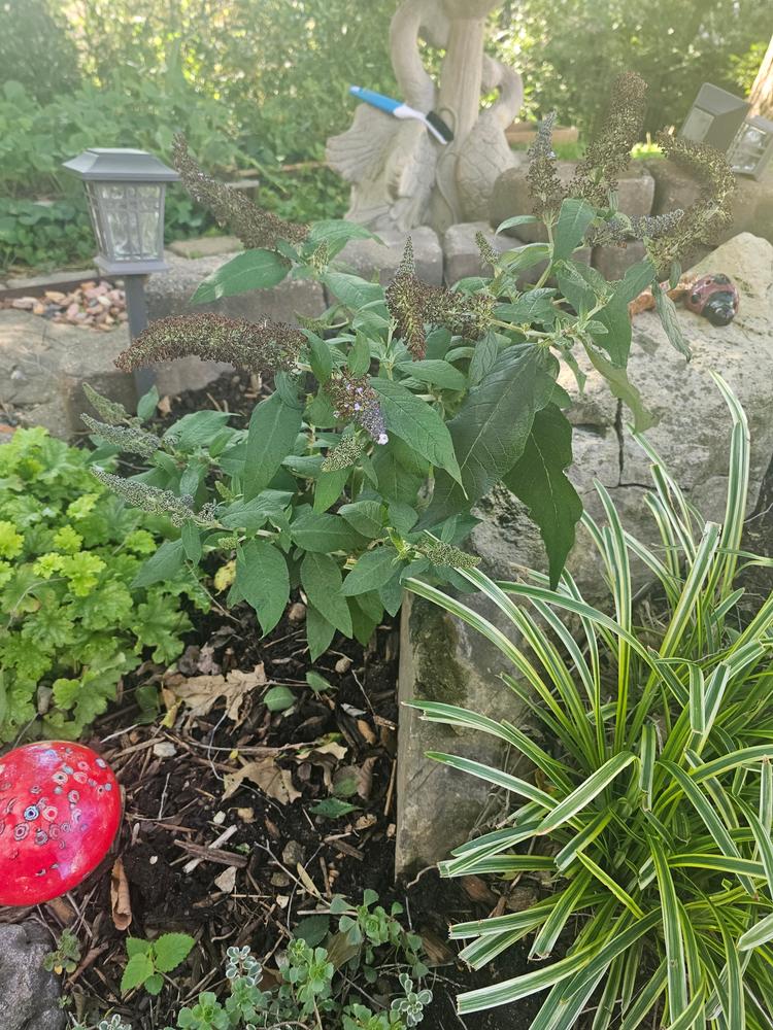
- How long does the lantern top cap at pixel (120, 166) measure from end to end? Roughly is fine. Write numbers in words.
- fourteen centimetres
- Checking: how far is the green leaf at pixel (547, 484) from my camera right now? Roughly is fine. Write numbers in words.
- seventy-two centimetres
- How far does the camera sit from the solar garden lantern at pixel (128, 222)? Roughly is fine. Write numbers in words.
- one hundred twenty-six centimetres
